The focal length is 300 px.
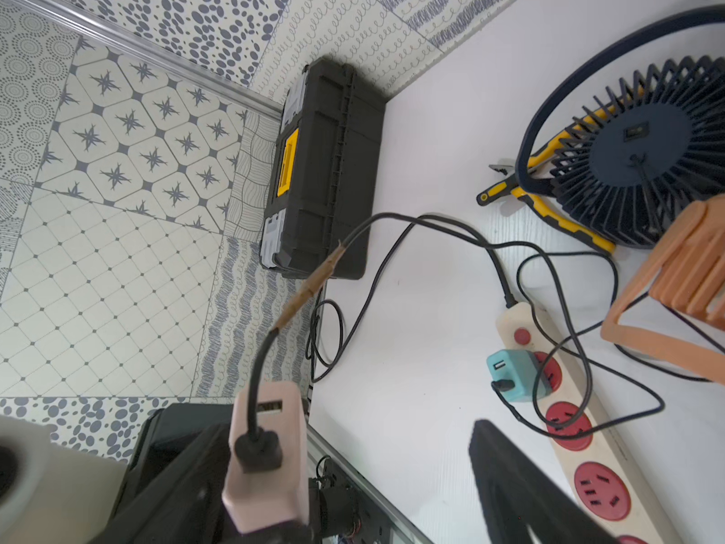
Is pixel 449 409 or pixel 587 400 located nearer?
pixel 587 400

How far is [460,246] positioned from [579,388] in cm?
21.9

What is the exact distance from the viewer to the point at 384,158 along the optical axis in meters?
0.658

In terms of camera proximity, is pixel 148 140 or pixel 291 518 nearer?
pixel 291 518

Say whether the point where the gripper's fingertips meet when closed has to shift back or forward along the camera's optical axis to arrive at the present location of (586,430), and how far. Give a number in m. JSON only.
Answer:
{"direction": "forward", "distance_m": 0.178}

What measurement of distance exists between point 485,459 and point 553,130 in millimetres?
398

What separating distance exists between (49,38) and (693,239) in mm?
968

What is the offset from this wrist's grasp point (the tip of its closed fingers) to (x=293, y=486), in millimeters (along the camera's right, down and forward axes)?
(-18, 14, 1)

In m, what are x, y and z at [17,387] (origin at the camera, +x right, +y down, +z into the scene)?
(-0.620, 0.194, 0.518)

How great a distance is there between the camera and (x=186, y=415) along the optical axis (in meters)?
0.161

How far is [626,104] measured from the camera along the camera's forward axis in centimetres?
25.9

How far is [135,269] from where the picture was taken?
2.041 feet

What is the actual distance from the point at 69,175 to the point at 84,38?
0.879 ft

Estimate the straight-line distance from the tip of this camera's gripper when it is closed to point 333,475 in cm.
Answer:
58.4

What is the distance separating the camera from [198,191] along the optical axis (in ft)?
2.286

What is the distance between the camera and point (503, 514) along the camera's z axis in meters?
0.083

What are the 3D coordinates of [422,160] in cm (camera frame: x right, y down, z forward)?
(10.8, -18.9, 55.3)

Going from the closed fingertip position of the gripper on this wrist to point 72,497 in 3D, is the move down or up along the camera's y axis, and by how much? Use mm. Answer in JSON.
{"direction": "down", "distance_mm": 41}

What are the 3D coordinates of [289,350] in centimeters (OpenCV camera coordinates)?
(-19.7, 19.4, 81.1)

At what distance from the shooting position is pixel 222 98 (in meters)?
0.733

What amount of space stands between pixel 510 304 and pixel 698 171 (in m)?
0.182

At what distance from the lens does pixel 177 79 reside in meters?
0.678

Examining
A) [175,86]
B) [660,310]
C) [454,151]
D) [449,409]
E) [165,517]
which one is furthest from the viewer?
[175,86]

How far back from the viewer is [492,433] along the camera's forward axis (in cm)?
8.7

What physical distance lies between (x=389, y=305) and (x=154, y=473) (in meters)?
0.440

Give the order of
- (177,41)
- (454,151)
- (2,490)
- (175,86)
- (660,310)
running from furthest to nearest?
(175,86)
(177,41)
(454,151)
(660,310)
(2,490)

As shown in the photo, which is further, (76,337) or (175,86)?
(175,86)
